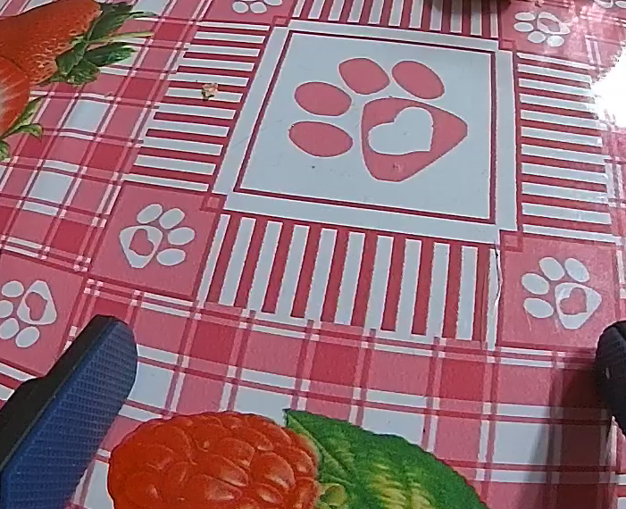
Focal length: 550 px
**Question:** distance from camera to the spot at (233, 311)? Use centimetres. Leave out the unit.
**Answer:** 12.4

**Question:** Please tell me the depth of the spot at (227, 79) as seen from the camera. Use centimetres. Leave out the unit.
**Answer:** 15.7

**Question:** camera to the spot at (561, 93) distance pls
Use centimetres. Leave out the unit.
**Answer:** 14.5

**Question:** Find the distance between the spot at (114, 491) and the camera. Use centimetres. Leave out the unit.
**Answer:** 10.6

**Question:** I'm trying to figure out how much farther back the spot at (530, 214) is than the spot at (32, 429). Any idea? Use centimetres. Leave out the unit.
**Answer:** 5.0

**Question:** From where this photo was taken, how far away is the spot at (171, 102)? Use centimetres. Leave out the unit.
**Answer:** 15.4

